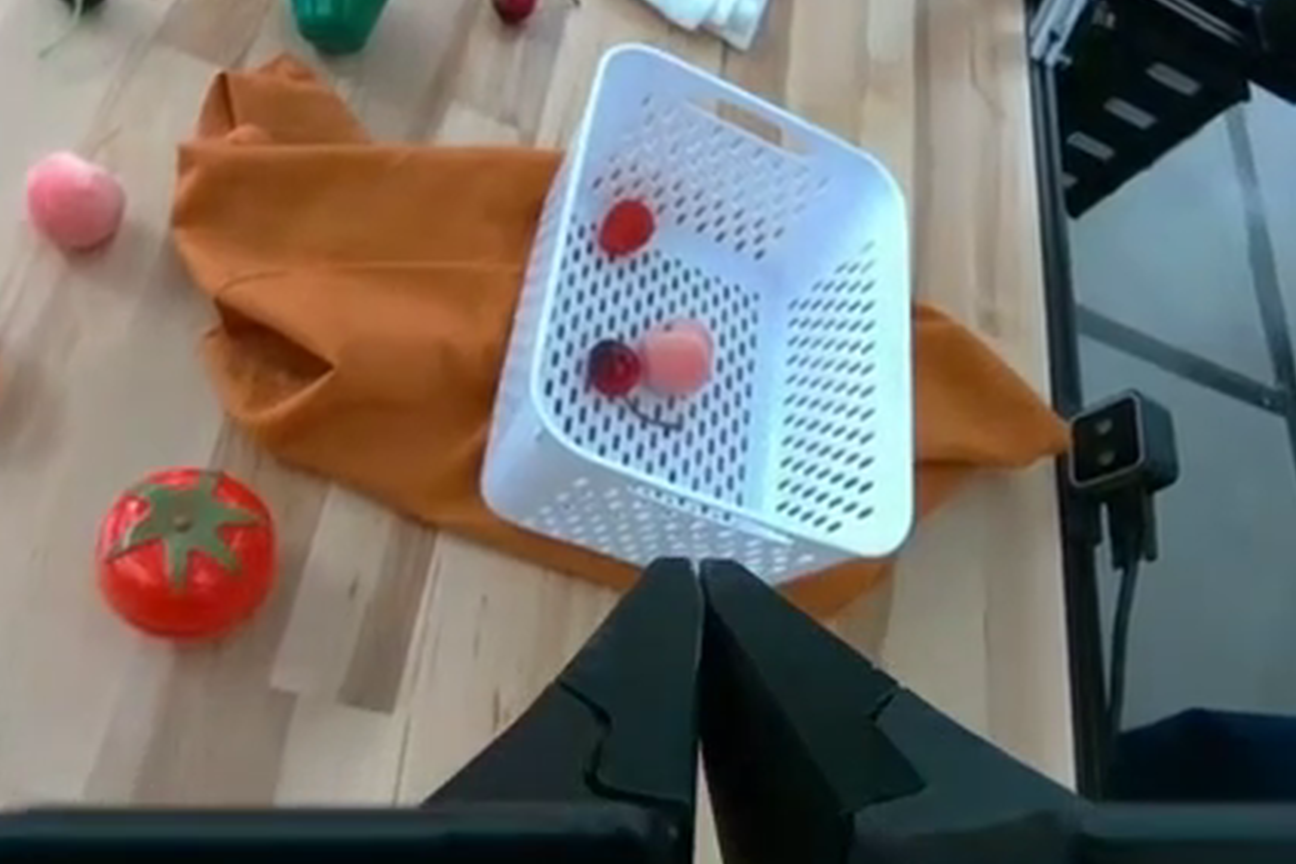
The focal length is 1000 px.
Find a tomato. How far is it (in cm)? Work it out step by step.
Position in the image: (191, 525)
Edge pixels: (186, 470), (186, 638)
Span in the image = 638 - 470 = 168 px
Physical span ≈ 5.3 cm
Depth = focal length * physical span / span in the image = 1000 * 5.3 / 168 = 31.5 cm
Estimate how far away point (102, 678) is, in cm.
32.2
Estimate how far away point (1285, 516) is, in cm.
205.0
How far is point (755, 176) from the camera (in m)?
0.448
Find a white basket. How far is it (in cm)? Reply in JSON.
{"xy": [788, 418], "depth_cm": 45.0}
